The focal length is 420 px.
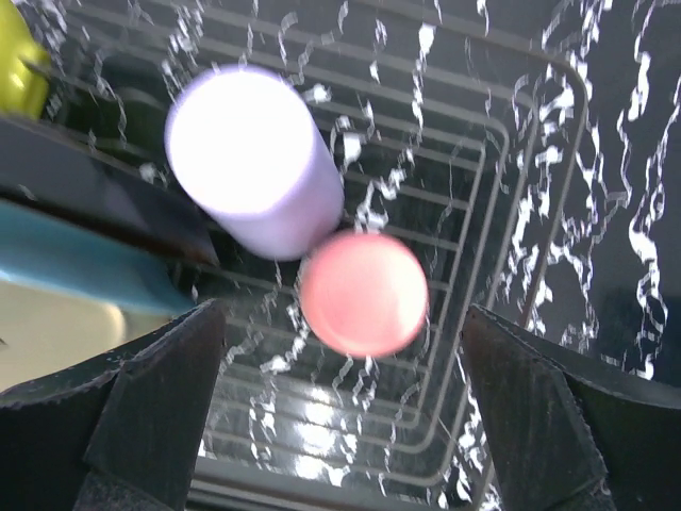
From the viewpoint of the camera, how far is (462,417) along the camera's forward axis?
1.046ft

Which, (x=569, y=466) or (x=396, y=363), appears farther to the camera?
(x=396, y=363)

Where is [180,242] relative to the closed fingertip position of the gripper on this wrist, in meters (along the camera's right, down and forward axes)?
(-0.074, -0.028, 0.042)

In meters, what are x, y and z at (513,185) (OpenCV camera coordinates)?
(0.132, -0.058, 0.326)

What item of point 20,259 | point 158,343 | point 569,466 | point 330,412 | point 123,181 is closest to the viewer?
point 569,466

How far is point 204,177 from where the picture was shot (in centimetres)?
16.8

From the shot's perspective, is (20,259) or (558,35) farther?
(558,35)

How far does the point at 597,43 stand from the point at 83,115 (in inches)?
16.13

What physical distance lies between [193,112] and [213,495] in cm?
28.1

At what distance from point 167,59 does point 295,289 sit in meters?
0.20

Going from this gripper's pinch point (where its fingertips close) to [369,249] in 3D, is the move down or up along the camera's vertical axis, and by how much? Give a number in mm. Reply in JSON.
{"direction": "up", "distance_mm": 24}

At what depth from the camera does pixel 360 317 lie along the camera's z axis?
0.614 feet

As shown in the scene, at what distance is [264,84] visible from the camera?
6.67 inches

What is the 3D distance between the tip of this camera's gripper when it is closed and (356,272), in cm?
4.2

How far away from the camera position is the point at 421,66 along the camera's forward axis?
0.33 meters

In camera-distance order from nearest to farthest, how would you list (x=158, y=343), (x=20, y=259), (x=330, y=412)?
1. (x=158, y=343)
2. (x=20, y=259)
3. (x=330, y=412)

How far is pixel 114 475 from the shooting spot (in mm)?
81

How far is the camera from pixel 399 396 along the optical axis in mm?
318

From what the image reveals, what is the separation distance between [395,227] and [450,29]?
165 millimetres

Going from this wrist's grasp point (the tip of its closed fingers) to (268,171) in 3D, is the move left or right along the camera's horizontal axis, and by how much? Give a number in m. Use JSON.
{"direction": "left", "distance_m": 0.029}

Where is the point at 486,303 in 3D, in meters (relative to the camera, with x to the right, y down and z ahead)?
(0.110, 0.034, 0.322)

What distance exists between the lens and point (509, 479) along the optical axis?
0.350 ft

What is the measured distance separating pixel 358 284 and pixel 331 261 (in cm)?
1.6

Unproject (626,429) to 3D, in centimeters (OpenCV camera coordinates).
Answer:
(4.1, 2.5, 6.1)

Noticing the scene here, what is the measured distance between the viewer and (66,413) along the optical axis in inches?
2.68

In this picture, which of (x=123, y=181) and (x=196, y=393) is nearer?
(x=196, y=393)

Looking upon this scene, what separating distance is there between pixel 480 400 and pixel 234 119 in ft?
0.46
